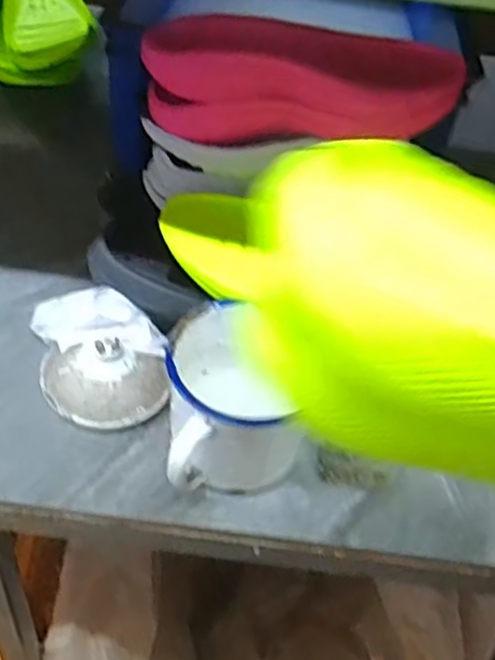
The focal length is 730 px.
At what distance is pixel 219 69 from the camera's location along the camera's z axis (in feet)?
1.83

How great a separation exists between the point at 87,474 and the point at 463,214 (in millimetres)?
354

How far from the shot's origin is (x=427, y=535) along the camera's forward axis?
529 millimetres

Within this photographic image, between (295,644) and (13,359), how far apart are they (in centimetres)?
70.6

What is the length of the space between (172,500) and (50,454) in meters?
0.10

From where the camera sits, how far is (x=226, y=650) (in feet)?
3.80

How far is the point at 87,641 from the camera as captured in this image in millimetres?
851

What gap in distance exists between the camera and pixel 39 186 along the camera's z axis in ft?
2.41

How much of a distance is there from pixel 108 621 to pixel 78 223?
0.51 metres

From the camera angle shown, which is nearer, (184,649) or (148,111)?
(148,111)

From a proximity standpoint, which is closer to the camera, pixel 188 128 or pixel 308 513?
pixel 308 513

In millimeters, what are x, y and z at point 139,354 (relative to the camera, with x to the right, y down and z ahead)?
(-84, 19, 563)

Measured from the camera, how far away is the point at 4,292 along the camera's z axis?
2.090 feet

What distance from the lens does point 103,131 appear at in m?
0.77

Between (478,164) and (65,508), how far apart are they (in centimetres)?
61.4

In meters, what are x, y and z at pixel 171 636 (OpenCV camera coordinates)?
(-0.118, 0.473, 1.143)

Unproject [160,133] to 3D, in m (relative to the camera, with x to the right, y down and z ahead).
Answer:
(-0.073, -0.165, 0.597)

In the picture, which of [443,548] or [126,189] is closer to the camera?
[443,548]

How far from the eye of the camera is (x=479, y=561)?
1.720 feet

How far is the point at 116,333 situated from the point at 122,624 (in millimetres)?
512

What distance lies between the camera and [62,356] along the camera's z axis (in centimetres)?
56.1

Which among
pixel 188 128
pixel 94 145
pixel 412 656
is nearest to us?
pixel 188 128

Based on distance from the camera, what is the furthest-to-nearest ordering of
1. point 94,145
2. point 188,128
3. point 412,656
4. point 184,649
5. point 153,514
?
point 184,649 → point 412,656 → point 94,145 → point 188,128 → point 153,514
